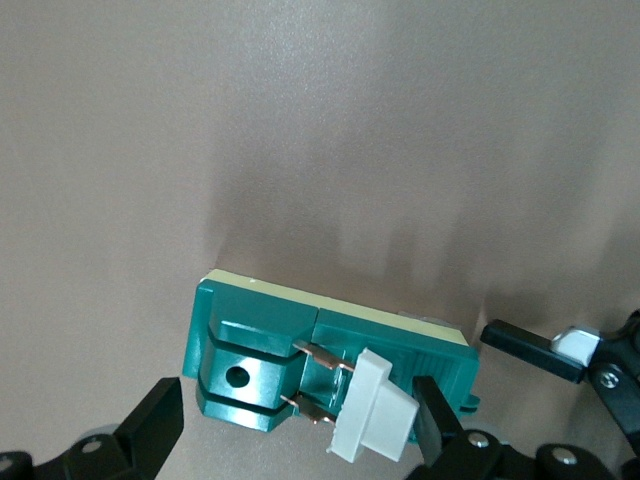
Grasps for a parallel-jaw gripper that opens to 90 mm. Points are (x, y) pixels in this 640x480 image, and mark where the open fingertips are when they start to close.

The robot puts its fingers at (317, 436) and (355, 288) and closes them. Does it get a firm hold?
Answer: Yes

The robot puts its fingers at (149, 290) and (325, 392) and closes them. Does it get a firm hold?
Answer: No

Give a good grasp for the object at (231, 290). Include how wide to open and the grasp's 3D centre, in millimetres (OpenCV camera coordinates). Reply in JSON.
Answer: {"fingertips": [[318, 432], [354, 294]], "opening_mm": 63, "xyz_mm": [5, 50, 156]}

